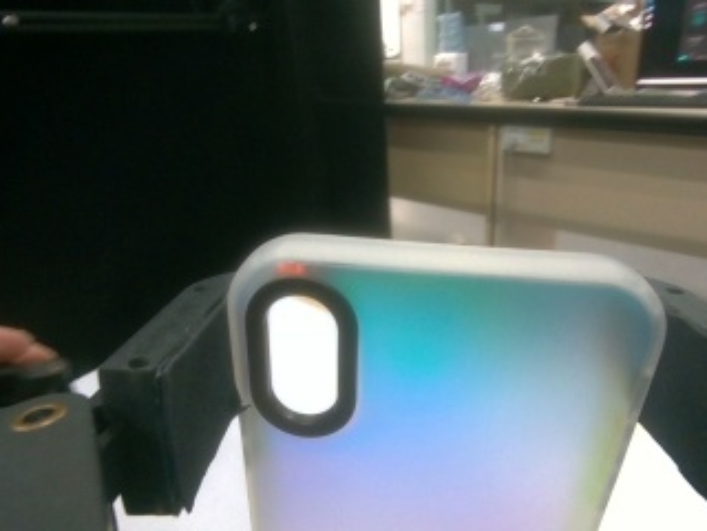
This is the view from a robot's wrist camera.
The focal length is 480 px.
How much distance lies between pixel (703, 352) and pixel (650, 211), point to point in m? 1.64 meters
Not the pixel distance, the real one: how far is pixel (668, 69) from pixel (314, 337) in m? 1.94 meters
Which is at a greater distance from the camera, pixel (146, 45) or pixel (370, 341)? pixel (146, 45)
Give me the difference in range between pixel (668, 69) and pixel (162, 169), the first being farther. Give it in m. 0.21 meters
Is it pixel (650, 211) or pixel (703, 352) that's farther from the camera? pixel (650, 211)
